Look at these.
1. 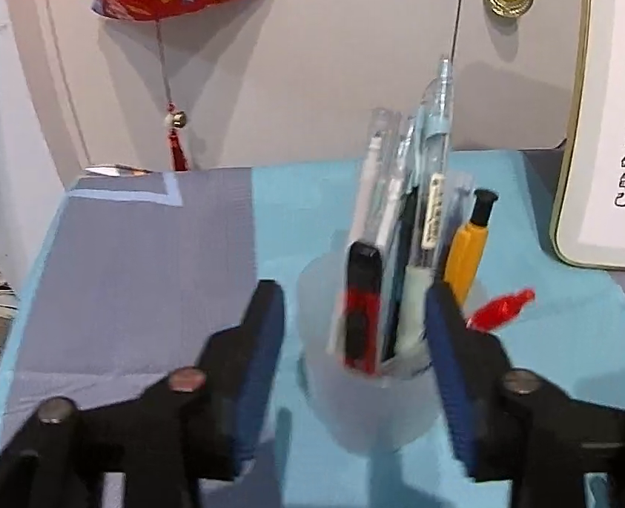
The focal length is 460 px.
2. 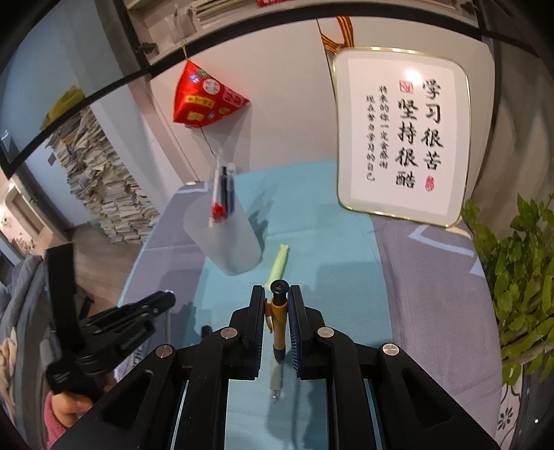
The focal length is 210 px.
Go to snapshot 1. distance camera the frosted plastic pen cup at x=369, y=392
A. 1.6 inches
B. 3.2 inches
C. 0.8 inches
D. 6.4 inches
D
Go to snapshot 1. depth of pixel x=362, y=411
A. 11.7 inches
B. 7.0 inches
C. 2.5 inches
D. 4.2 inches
B
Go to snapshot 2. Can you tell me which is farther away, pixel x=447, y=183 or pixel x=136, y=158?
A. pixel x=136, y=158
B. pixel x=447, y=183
A
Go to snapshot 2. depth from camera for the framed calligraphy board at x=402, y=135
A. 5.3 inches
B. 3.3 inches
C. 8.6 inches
C
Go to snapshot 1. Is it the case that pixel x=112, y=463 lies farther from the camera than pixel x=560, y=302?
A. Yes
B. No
B
